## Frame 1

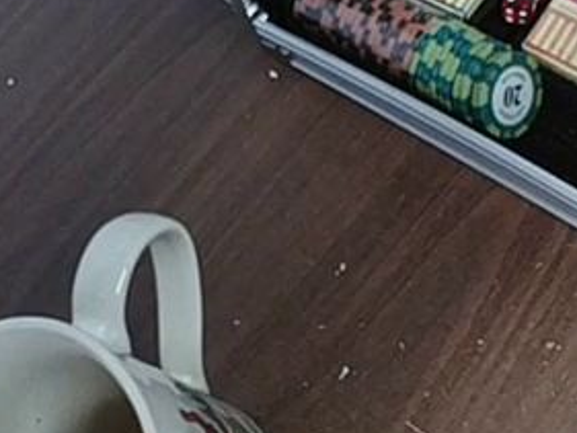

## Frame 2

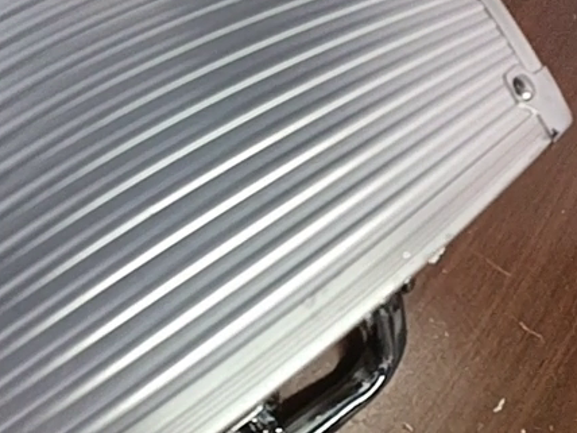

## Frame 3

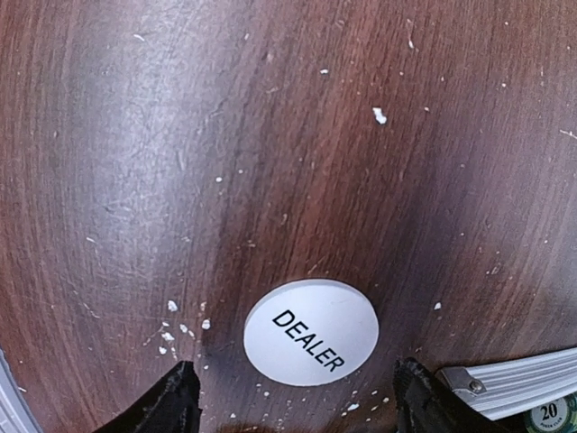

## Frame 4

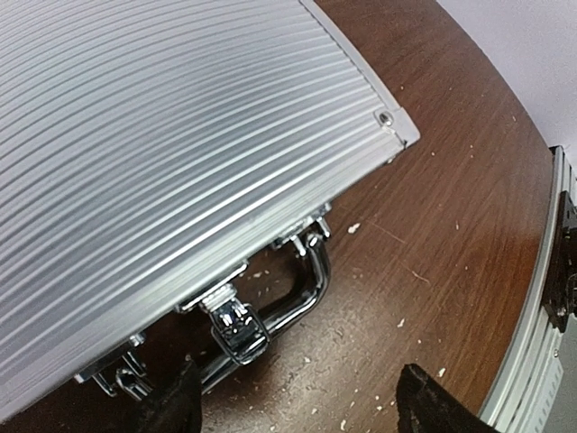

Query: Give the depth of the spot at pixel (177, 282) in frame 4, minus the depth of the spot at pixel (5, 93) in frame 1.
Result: -34.0cm
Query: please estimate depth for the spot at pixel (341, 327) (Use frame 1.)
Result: about 30.4cm
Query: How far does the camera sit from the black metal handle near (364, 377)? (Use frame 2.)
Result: about 12.5cm
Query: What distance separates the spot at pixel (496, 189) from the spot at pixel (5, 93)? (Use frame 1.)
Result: about 30.3cm
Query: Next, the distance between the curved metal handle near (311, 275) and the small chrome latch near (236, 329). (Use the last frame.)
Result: about 4.5cm
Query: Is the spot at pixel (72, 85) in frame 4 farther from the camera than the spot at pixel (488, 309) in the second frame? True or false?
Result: false
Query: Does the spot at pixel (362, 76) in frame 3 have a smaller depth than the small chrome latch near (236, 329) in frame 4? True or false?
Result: true
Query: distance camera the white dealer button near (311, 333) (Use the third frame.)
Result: about 9.9cm
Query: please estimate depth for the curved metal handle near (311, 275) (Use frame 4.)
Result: about 13.9cm
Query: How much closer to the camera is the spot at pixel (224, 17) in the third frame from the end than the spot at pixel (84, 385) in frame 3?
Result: 4.1cm
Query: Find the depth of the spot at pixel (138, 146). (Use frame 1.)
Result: about 36.7cm
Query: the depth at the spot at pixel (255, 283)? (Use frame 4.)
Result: about 14.2cm
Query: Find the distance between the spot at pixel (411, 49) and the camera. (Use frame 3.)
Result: about 7.4cm
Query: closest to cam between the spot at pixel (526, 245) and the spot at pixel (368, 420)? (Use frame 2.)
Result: the spot at pixel (368, 420)
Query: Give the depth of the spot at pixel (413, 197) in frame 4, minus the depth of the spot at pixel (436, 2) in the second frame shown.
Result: 10.9cm
